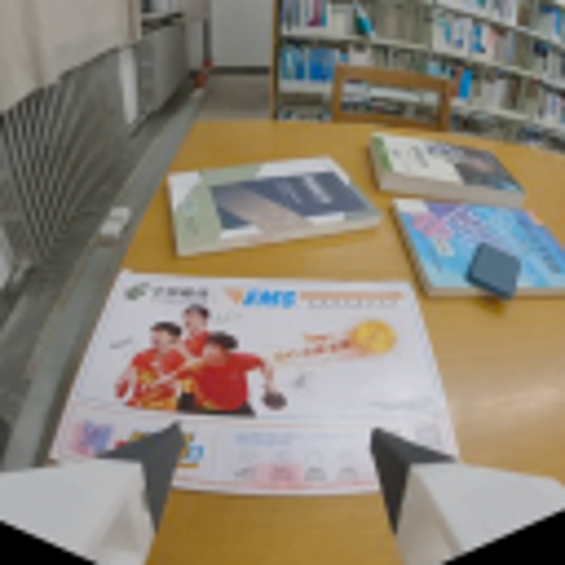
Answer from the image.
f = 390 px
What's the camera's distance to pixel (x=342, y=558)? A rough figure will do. 0.2 m.
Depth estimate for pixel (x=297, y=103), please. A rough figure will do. 2.5 m.
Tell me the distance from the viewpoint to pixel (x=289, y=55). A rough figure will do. 2.0 m.
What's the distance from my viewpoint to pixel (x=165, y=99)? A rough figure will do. 3.1 m.
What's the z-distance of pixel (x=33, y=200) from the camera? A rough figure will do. 1.3 m.
